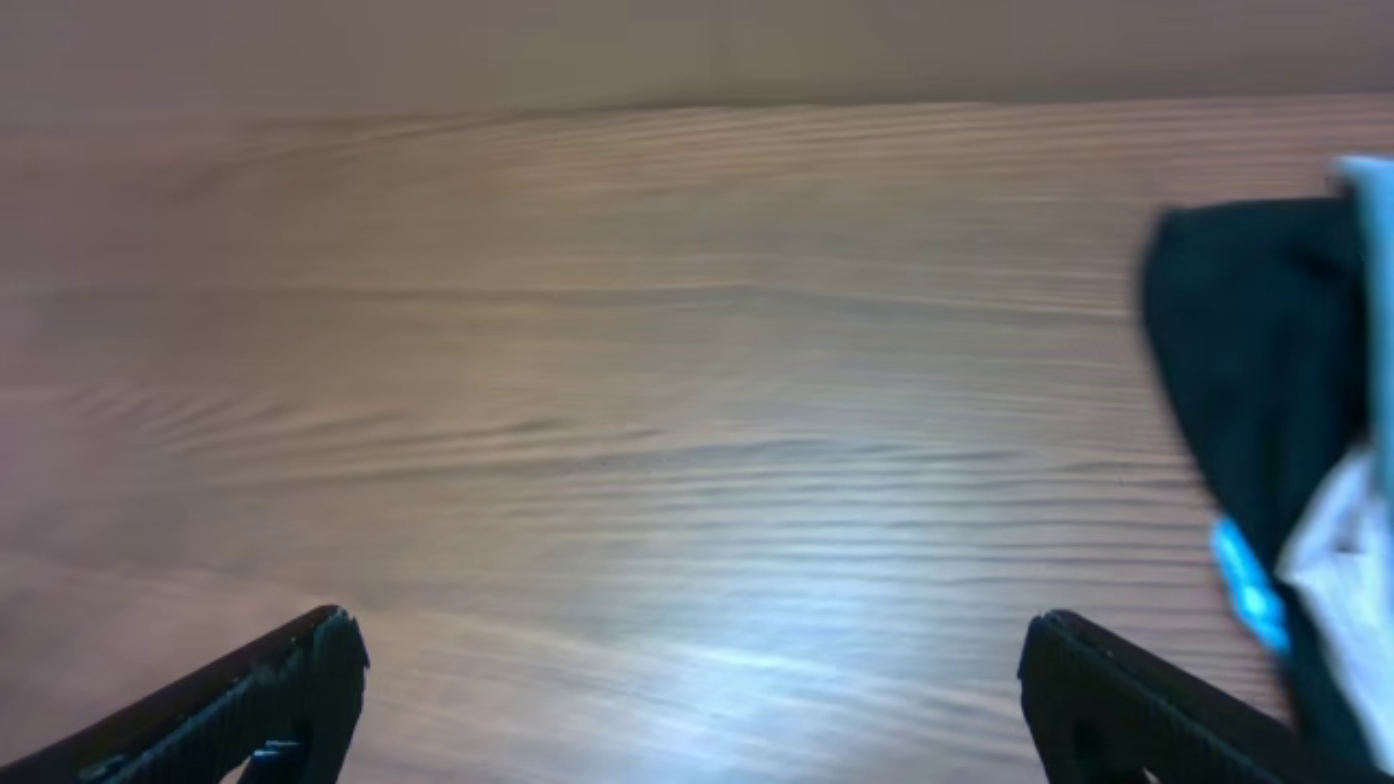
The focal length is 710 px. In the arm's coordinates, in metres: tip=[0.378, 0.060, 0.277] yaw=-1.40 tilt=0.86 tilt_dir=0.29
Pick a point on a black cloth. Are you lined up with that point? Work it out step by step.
Black cloth: pixel (1255, 262)
Where the gripper would land if it went straight down: (773, 690)
Error right in the picture ≈ 0.278 m
Error up in the picture ≈ 0.219 m
Picture right, in the arm's axes = (cos(yaw), sin(yaw)) = (cos(-1.40), sin(-1.40)) = (0.170, -0.985)
Picture up, in the arm's axes = (-sin(yaw), cos(yaw)) = (0.985, 0.170)
Move = error right * picture right + error up * picture up = 0.278 * (0.170, -0.985) + 0.219 * (0.985, 0.170) = (0.263, -0.237) m
Goal = tip + move = (0.378, 0.060) + (0.263, -0.237) = (0.641, -0.177) m
Length of the move = sqrt(0.263^2 + (-0.237)^2) = 0.354 m
Lined up (within 0.02 m)? 0.354 >= 0.02, so no
